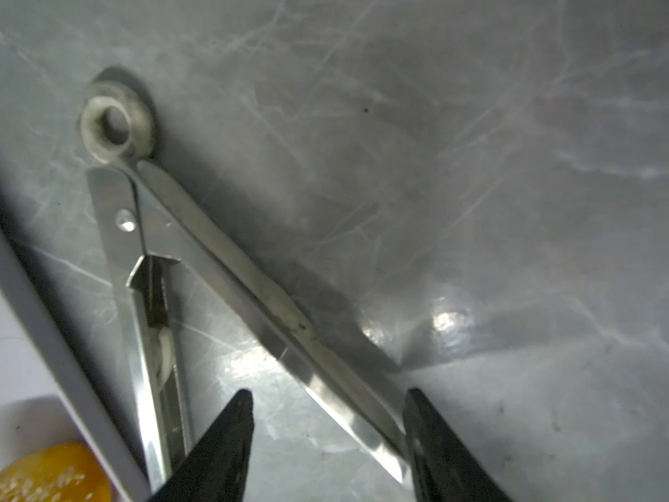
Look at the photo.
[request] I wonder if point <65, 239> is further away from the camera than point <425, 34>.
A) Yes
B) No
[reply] A
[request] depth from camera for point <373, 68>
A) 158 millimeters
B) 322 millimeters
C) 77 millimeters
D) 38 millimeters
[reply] C
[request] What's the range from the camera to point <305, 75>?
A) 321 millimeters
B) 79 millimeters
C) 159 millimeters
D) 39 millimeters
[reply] B
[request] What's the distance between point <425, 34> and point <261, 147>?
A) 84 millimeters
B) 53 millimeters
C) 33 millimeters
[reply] B
